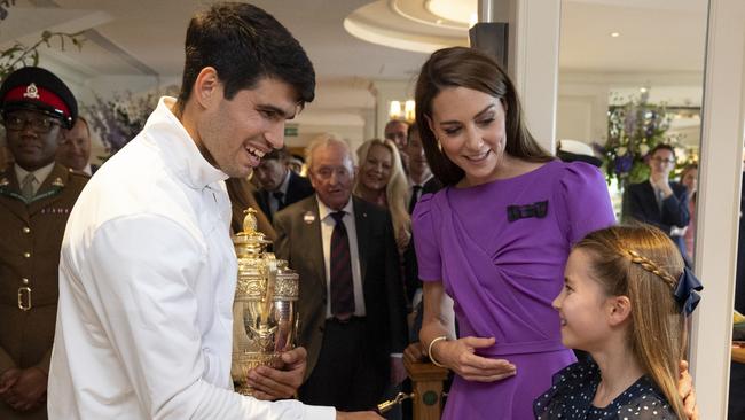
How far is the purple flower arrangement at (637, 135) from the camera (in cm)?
259.0
